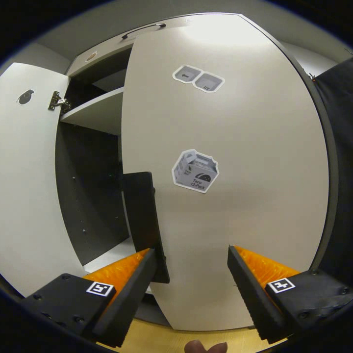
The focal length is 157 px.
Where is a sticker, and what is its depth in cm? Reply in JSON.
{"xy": [195, 170], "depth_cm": 15.6}
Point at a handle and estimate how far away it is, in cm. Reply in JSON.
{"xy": [144, 220], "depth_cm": 13.6}
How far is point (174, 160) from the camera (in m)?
0.158
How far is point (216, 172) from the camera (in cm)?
15.3
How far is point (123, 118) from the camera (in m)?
0.164
